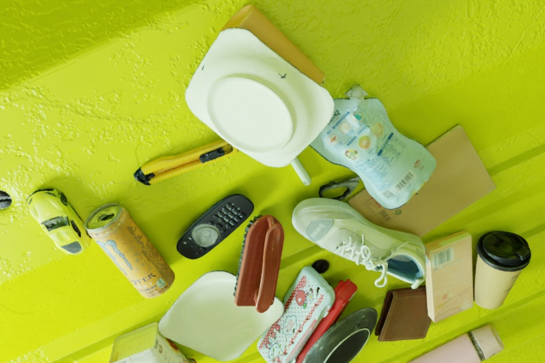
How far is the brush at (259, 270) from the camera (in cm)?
93.8
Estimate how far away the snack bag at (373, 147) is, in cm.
89.2
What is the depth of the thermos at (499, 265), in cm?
109.7
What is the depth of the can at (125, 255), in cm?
89.3
